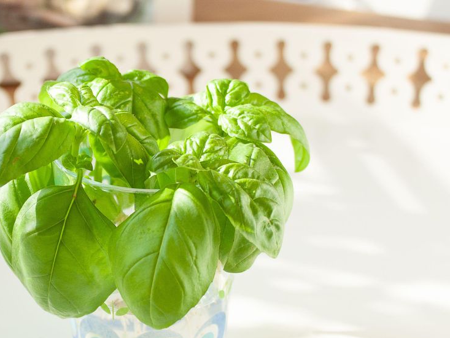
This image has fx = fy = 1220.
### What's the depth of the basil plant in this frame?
0.559 m

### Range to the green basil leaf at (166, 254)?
0.542 m

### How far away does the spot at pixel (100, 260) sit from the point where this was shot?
0.578 m

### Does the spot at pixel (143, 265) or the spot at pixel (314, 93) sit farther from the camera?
the spot at pixel (314, 93)

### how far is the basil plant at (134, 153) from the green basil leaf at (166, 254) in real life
0.050 m

